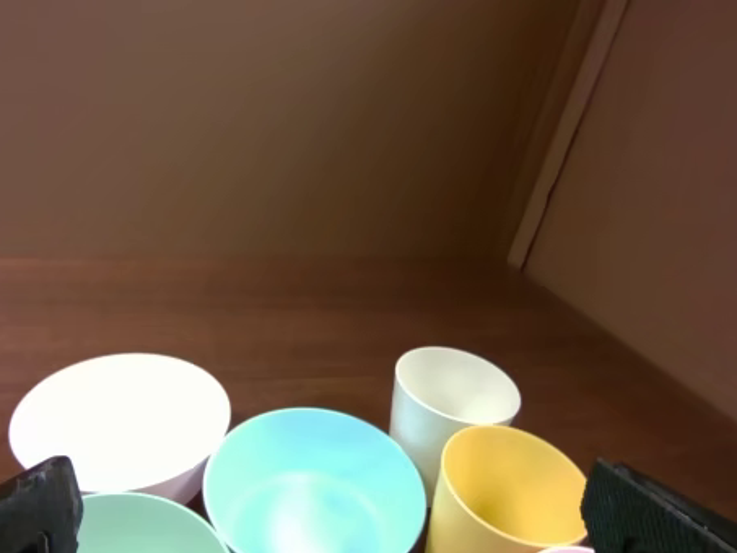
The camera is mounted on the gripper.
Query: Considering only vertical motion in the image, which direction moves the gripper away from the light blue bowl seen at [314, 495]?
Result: up
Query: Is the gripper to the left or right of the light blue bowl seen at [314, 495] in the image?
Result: right
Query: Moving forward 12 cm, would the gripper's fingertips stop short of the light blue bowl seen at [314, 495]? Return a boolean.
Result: true
